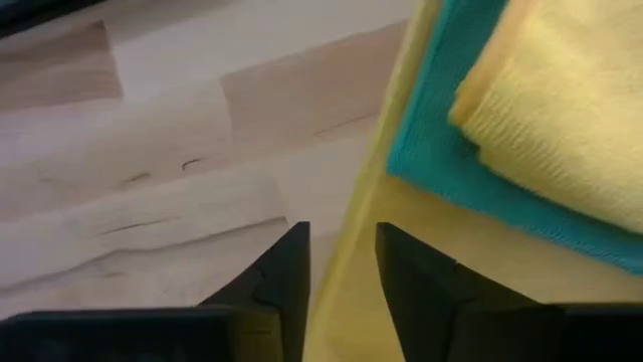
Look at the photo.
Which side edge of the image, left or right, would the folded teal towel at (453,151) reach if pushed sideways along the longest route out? left
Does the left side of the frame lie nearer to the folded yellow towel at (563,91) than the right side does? no
